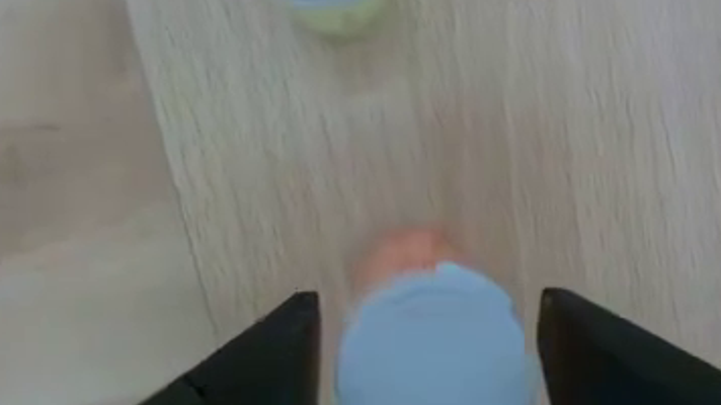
(1) Distance, the orange-tinted bottle at column 428, row 367 to the spot at pixel column 598, row 150?
Solution: 3.1 inches
(2) From the camera, how far is the spot at pixel column 298, row 351?
Solution: 3.3 inches
(3) Is the orange-tinted bottle at column 428, row 367 less than 8 inches out from the lens? Reply YES or NO.
Solution: YES
(4) Find out if the spot at pixel column 205, row 258 is farther than 4 inches from the camera
Reply YES or NO.
Solution: YES
